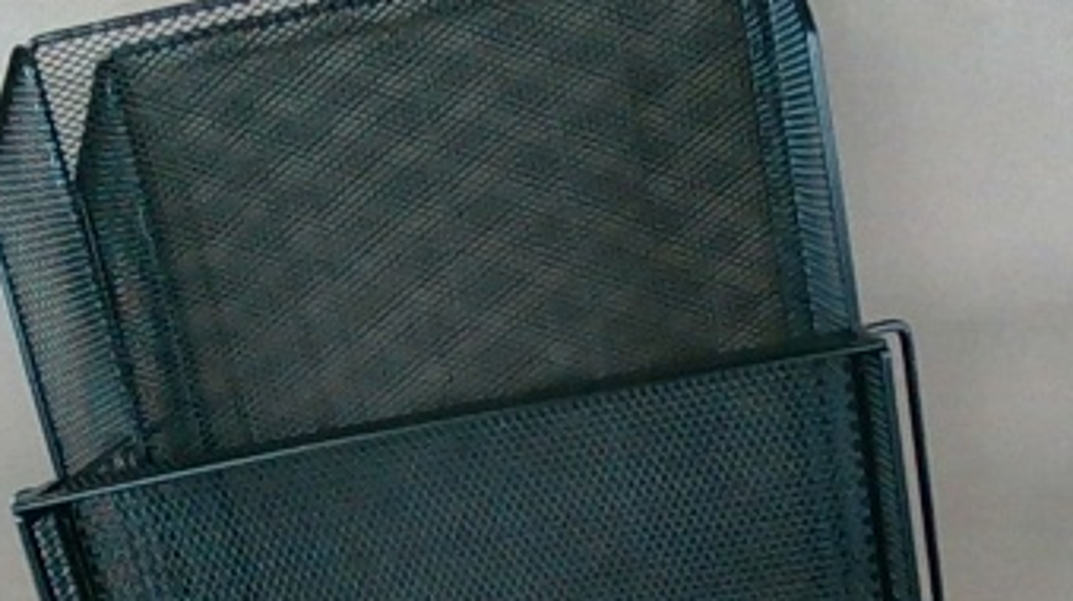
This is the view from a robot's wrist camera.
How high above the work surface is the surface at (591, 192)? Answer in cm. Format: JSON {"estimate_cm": 0.0}
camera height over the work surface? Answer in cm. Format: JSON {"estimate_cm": 48.0}
